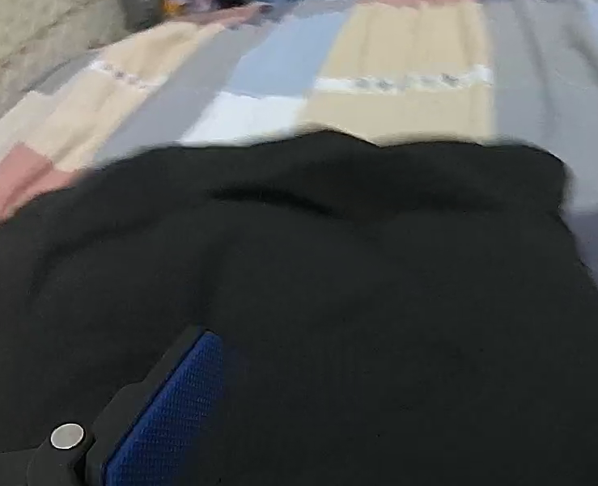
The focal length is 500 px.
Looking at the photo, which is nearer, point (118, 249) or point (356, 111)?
point (118, 249)

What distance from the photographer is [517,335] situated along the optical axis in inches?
6.61

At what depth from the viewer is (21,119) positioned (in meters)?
0.755

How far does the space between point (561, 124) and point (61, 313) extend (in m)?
0.405

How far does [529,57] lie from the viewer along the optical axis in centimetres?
47.8

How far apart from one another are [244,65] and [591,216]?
553 mm

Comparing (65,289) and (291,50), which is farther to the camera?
(291,50)

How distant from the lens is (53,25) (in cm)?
98.6

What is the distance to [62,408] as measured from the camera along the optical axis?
0.577 feet

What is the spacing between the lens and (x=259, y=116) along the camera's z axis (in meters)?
0.605

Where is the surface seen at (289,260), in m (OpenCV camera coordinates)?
(-0.004, 0.007, 0.208)

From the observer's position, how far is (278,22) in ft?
2.670

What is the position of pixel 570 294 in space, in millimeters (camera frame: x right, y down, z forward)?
(108, 23, 179)

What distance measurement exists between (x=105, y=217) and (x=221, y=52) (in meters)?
0.624

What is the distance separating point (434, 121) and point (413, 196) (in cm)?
27.0

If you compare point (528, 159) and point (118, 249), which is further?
point (528, 159)

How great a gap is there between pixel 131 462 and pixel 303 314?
116 mm

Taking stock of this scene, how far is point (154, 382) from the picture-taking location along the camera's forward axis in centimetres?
9.6

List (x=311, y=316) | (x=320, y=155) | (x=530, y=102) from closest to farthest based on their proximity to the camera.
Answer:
1. (x=311, y=316)
2. (x=320, y=155)
3. (x=530, y=102)

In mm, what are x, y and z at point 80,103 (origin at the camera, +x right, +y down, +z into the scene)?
(-378, -216, 758)

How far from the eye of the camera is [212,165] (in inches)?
10.48

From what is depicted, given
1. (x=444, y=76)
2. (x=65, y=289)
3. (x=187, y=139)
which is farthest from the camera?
(x=187, y=139)

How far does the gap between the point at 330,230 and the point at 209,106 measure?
494 millimetres
